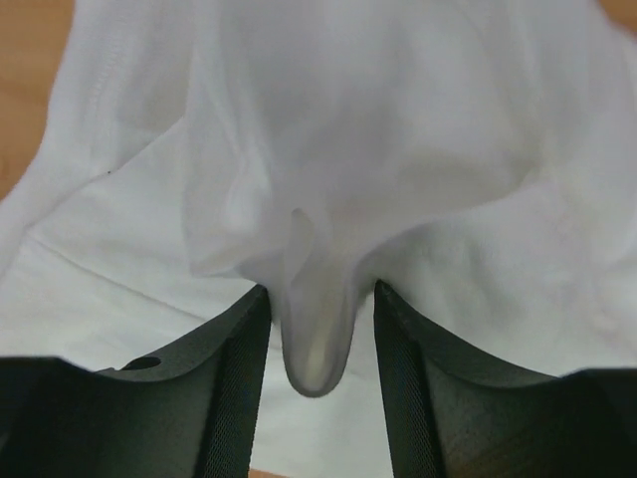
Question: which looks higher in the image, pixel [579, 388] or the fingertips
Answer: the fingertips

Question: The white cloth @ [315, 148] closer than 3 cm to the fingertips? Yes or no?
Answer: no

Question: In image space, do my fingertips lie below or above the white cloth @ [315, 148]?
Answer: below

